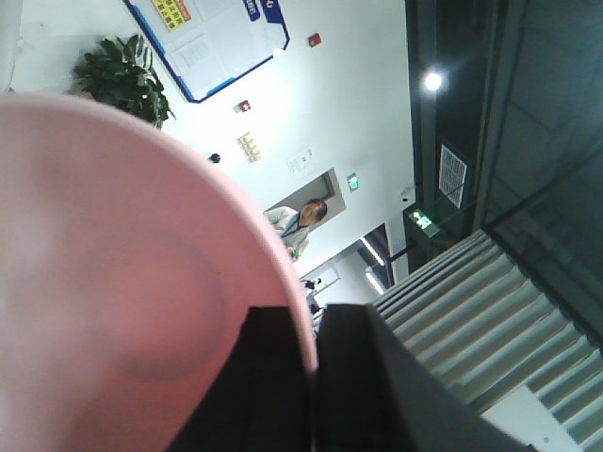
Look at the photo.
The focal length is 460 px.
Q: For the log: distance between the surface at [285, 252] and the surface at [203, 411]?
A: 3.6 cm
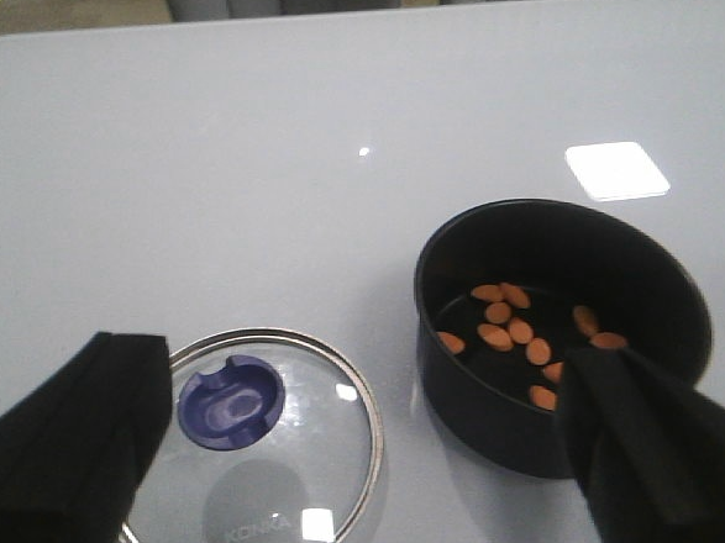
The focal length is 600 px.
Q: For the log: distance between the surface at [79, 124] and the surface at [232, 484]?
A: 44.3 cm
